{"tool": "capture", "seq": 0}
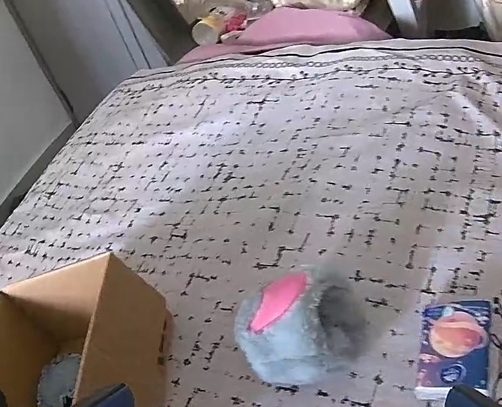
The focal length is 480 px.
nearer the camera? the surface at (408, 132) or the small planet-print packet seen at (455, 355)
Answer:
the small planet-print packet seen at (455, 355)
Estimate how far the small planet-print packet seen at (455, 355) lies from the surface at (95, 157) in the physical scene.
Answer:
around 23.3 inches
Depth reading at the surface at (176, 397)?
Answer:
around 14.4 inches
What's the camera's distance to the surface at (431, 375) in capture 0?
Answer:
around 11.5 inches
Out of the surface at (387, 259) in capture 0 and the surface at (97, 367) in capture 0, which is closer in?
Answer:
the surface at (97, 367) in capture 0
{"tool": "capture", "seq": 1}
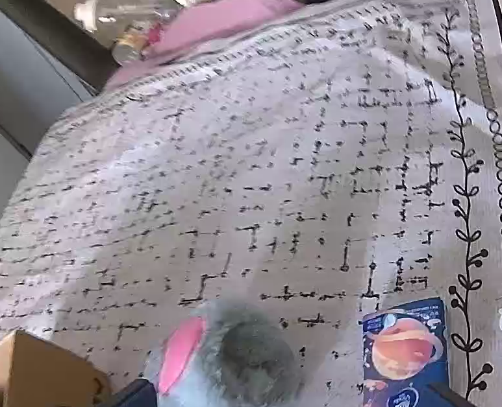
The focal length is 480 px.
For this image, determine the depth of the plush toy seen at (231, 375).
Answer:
around 9.8 inches
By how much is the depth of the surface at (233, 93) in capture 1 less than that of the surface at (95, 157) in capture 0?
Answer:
6.2 inches
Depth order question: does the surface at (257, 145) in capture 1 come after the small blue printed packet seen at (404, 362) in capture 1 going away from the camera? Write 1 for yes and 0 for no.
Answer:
1
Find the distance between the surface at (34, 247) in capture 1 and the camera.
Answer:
around 23.8 inches
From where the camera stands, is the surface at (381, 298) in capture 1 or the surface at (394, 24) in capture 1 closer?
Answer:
the surface at (381, 298) in capture 1
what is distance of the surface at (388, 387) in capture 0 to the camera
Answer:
around 12.6 inches
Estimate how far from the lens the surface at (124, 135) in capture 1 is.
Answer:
around 25.4 inches
